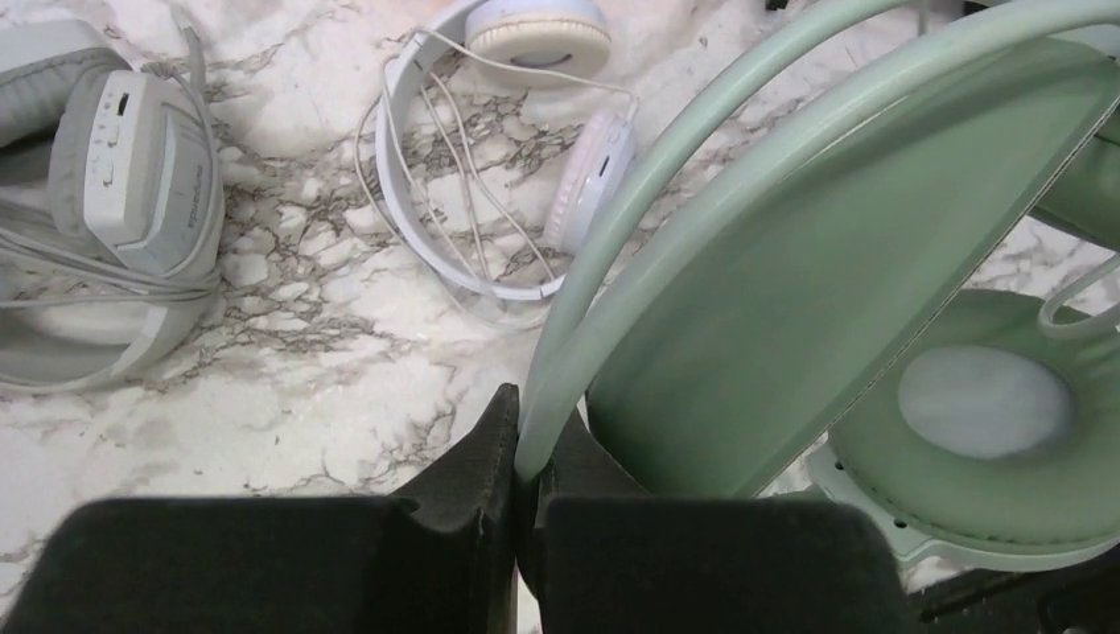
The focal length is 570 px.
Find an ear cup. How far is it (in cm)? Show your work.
Location: (75, 124)
Edges: (75, 238), (93, 69)
Span in pixels = sqrt((93 - 75)**2 + (238 - 69)**2) = 170 px
True span ~ 9.1 cm
Distance = focal length * true span / span in pixels = 570 * 9.1 / 170 = 30.5 cm
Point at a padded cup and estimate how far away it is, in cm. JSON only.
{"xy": [1032, 502], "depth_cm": 17.3}
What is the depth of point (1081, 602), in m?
0.389
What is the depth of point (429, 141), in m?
0.399
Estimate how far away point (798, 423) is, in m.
0.101
